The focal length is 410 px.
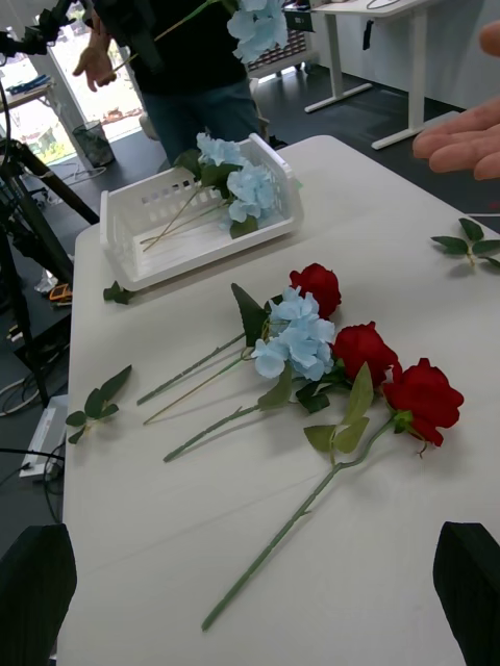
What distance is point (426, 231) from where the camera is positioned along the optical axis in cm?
69.0

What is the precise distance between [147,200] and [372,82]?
127.28 inches

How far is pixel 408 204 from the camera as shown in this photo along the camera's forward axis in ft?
2.49

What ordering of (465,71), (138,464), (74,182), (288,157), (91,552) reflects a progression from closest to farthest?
(91,552)
(138,464)
(288,157)
(465,71)
(74,182)

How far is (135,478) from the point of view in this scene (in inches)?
19.83

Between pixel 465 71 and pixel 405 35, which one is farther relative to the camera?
pixel 405 35

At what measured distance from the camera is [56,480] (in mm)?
1452

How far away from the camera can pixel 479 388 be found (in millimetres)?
465

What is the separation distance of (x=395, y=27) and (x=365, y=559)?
348.9 centimetres

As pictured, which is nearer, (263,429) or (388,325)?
(263,429)

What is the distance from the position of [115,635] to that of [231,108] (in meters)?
1.35

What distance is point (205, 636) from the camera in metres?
0.37

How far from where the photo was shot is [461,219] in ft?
2.20

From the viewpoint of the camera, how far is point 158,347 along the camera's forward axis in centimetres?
66.6

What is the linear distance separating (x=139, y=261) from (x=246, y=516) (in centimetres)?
59.2

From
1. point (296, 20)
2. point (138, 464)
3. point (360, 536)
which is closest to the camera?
point (360, 536)

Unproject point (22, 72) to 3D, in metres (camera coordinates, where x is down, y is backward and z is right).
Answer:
(-2.325, -3.583, -1.969)

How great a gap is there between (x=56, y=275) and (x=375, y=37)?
3.17 meters

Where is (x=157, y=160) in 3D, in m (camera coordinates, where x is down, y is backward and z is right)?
(-1.522, -3.565, -0.762)

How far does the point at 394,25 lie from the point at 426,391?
11.030 ft

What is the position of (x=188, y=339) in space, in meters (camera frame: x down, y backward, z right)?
(0.008, -0.658, -0.091)

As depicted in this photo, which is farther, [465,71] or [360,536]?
[465,71]

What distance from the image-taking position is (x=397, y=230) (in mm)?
714
